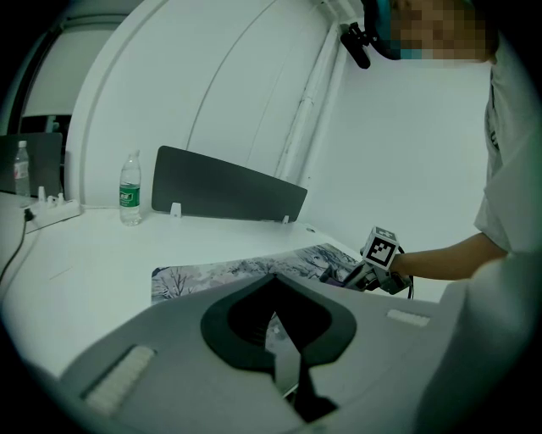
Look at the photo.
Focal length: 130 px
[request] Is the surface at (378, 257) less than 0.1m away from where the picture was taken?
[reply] no
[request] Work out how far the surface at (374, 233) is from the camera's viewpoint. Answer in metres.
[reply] It's about 0.24m away.
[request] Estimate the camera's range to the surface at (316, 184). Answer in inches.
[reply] The surface at (316, 184) sits about 39in away.
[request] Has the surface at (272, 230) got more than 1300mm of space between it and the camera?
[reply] no
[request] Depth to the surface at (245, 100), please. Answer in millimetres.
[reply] Roughly 499mm.
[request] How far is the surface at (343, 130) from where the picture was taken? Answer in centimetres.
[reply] 83cm.
